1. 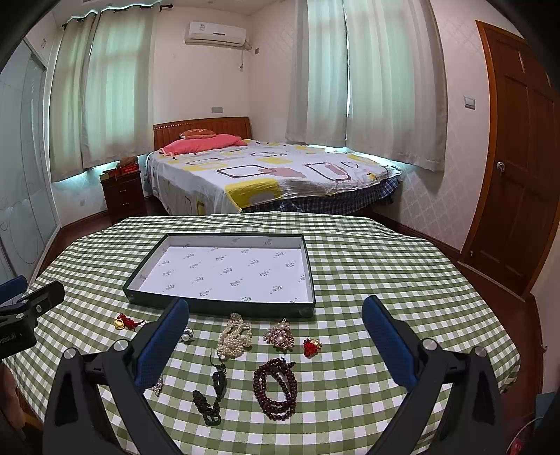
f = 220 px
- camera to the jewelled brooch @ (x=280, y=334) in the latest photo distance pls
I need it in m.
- 0.270 metres
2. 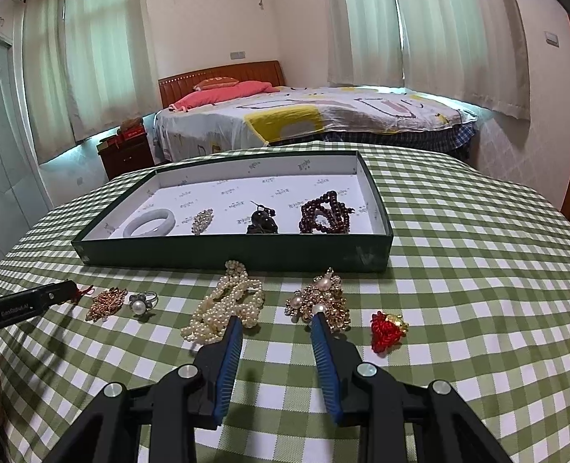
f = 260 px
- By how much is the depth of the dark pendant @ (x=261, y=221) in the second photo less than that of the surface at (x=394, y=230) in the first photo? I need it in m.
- 1.380 metres
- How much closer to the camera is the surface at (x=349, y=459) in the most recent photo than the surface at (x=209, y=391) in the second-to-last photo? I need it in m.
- 0.124 metres
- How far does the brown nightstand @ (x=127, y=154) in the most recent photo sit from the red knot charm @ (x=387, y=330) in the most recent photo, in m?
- 2.297 metres
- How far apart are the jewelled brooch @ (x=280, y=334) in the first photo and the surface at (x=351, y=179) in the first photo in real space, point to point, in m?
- 1.082 metres
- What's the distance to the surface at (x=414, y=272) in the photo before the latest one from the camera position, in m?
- 0.398 metres
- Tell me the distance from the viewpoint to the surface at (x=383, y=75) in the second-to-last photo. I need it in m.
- 1.130 metres
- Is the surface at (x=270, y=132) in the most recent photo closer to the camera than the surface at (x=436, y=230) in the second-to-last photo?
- Yep
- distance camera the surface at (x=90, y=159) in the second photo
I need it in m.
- 1.869 metres
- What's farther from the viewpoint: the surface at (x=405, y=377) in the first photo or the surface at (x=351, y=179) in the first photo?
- The surface at (x=351, y=179) in the first photo
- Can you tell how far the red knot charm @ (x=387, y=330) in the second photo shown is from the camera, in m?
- 0.129 metres
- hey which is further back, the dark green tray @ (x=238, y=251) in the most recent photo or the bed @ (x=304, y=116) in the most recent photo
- The bed
